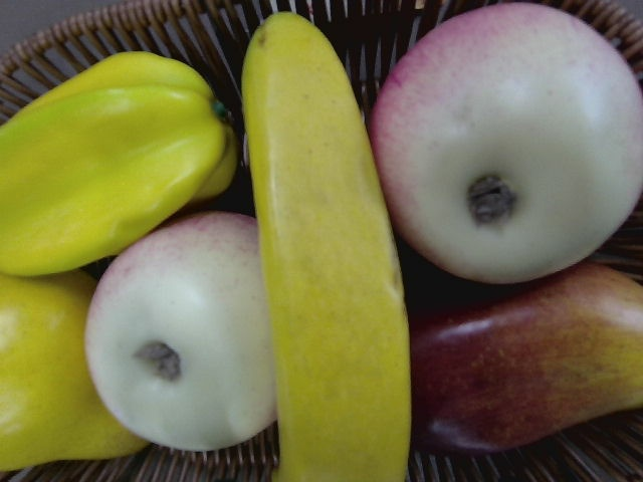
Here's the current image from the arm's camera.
Question: Give me the depth of the spot at (x=328, y=233). Answer in meters. Answer in JSON.
Answer: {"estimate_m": 0.118}

Question: What's the distance to the spot at (x=215, y=355) from the camera position? Answer in meters. Answer in JSON.
Answer: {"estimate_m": 0.132}

Question: Has the spot at (x=583, y=16) got more than 0.083 m of space between it and the camera? Answer in JSON.
Answer: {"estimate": true}

Question: How far is the spot at (x=215, y=355) from the spot at (x=551, y=378)? Answer in meters. Answer in JSON.
Answer: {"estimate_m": 0.102}

Question: Which of the spot at (x=150, y=366) and the spot at (x=355, y=375) is the camera farther from? Answer in JSON.
Answer: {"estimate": "spot at (x=150, y=366)"}

Question: What's the z-distance of the spot at (x=551, y=378) from the camera? Answer in meters. Answer in JSON.
Answer: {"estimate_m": 0.143}

Question: i need the depth for the spot at (x=192, y=436)
Answer in meters. Answer in JSON.
Answer: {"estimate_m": 0.140}

Question: Estimate the true distance between the spot at (x=192, y=436) and the spot at (x=355, y=375). Answer in meters. Answer in JSON.
Answer: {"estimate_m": 0.058}

